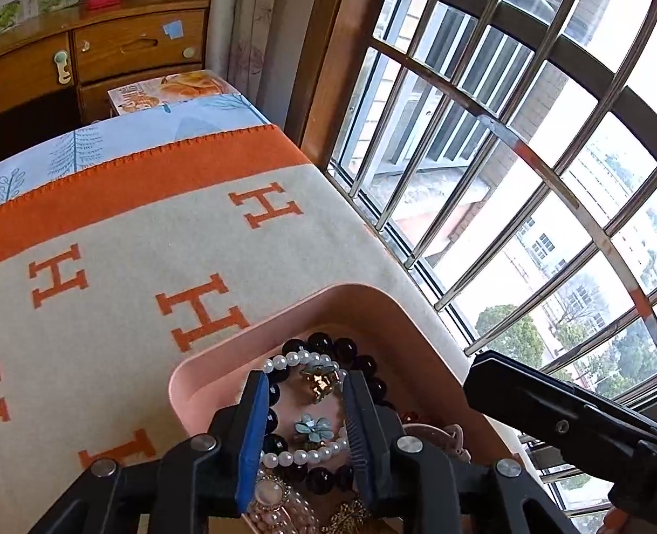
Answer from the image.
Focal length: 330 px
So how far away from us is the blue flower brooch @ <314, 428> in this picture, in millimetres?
about 160 millimetres
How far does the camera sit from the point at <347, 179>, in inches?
about 34.2 inches
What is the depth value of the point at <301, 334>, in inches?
about 7.5 inches
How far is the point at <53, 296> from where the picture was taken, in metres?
about 0.169 metres
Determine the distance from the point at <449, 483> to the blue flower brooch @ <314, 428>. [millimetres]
about 113 millimetres
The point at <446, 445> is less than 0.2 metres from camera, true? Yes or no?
yes
